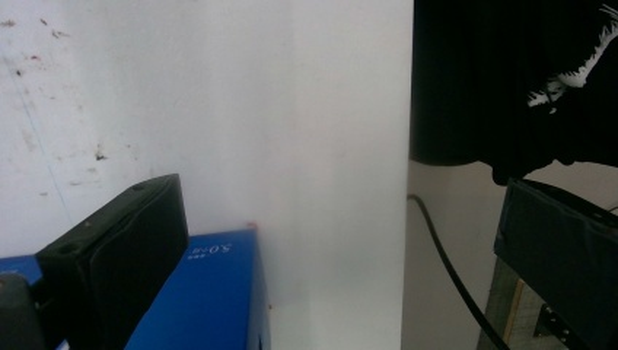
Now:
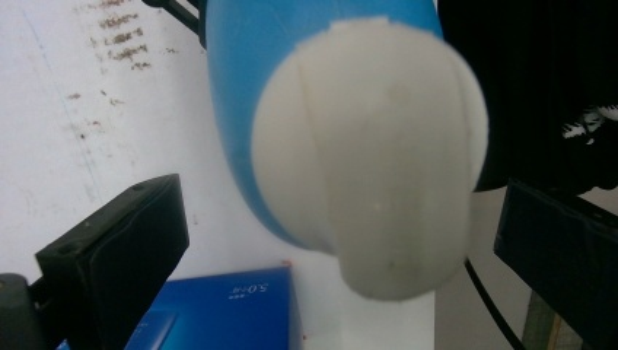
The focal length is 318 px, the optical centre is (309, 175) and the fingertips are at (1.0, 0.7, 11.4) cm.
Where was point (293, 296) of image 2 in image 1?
[258, 263]
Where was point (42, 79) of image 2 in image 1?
out of view
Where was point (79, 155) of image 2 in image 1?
[14, 95]
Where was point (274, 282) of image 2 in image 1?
[239, 244]
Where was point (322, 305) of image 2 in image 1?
[290, 271]
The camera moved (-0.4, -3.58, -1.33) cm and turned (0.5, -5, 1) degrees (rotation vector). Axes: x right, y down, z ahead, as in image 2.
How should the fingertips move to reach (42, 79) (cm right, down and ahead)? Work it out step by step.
Same point in image 1: out of view, so can't triangulate
Estimated depth ≈ 24.0 cm
Right of the camera ≈ -20.4 cm
Down from the camera ≈ -7.3 cm
From the fingertips = (right, down, depth) − fingertips = (-20.4, -7.3, 24.0) − (1.0, 0.7, 11.4) = (-21.4, -8.0, 12.6) cm
Between the fingers? no
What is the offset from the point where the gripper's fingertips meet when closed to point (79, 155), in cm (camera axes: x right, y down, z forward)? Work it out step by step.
Same point in image 1: (14, 95)
Lens distortion: small
With the camera's turn undone = (14, 95) rotated by (-0.5, 5, -1) degrees = (61, 108)
Parallax in y = 108 − 155 = -47 px
Pixels from centre = 108 − 175 = -67 px
Depth = (focal length × move down − pixels from centre × move ahead) / parallax = (318 × (-3.58) − (-67) × (-1.33)) / (-47) = (-1138.44 − 89.11) / (-47) = -1227.55 / (-47) = 26.1 cm
Right of the camera ≈ -19.1 cm
Down from the camera ≈ -1.7 cm
From the fingertips = (right, down, depth) − fingertips = (-19.1, -1.7, 26.1) − (1.0, 0.7, 11.4) = (-20.1, -2.4, 14.7) cm
Between the fingers? no
